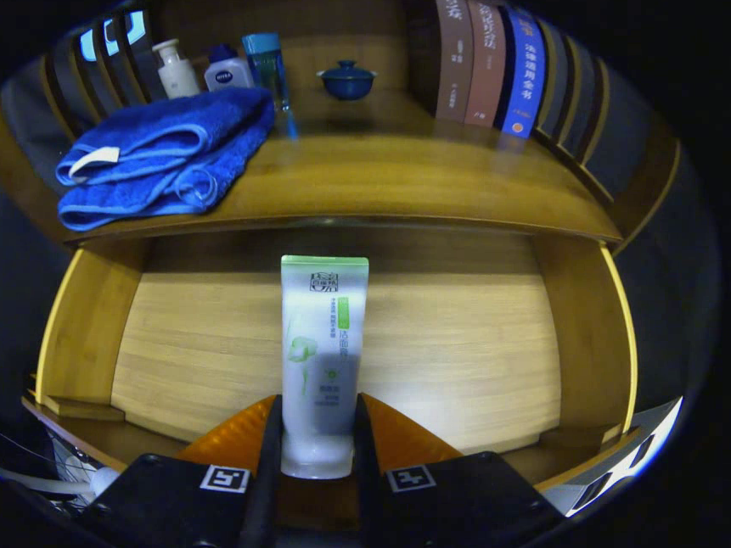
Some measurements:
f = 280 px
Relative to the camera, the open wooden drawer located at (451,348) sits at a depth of 37.4cm.
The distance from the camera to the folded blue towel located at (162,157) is 15.3cm.
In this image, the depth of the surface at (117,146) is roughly 14.5cm.
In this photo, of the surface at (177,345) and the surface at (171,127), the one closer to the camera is the surface at (171,127).
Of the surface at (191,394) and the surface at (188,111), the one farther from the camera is the surface at (191,394).
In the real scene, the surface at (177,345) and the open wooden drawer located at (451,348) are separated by 40.9cm, point to point.
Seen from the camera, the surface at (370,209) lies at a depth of 18.3cm.
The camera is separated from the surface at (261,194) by 19.1cm.
